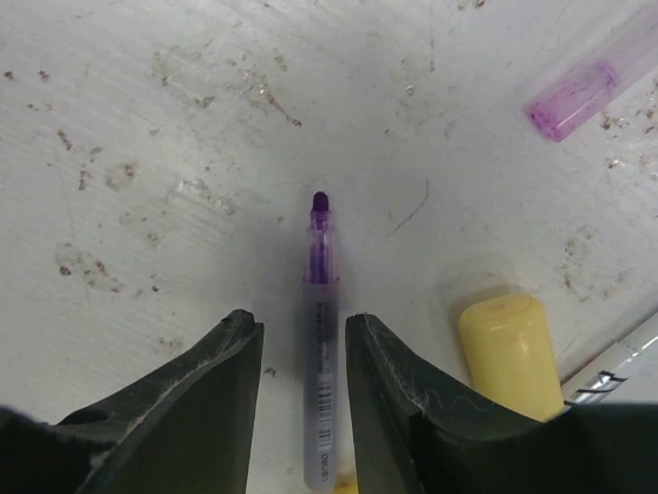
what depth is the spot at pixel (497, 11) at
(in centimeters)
About 13.1 centimeters from the camera.
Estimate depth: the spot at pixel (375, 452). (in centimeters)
Approximately 9.5 centimeters.
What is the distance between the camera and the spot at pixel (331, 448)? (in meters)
Its depth is about 0.169 meters.
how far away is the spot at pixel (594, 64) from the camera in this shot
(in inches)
The spot at pixel (594, 64) sits about 5.3 inches away.
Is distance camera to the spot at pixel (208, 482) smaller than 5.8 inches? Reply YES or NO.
YES
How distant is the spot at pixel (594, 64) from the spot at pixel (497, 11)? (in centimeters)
It's about 2.9 centimeters.
